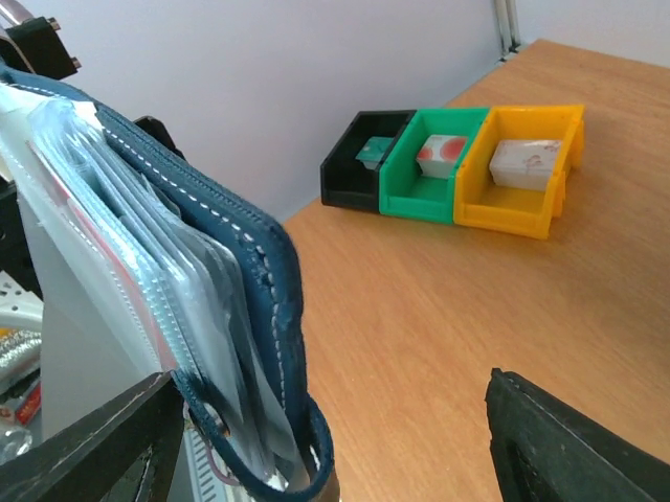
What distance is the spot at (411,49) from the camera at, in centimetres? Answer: Somewhere near 76.3 cm.
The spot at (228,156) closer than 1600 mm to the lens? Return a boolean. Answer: True
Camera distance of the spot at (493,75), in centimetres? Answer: It's about 76.7 cm away.
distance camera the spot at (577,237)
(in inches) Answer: About 19.6 in from the camera.
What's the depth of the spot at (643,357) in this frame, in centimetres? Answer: I'd say 39.2 cm.
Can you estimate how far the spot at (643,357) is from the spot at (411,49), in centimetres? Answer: Looks like 62.1 cm.
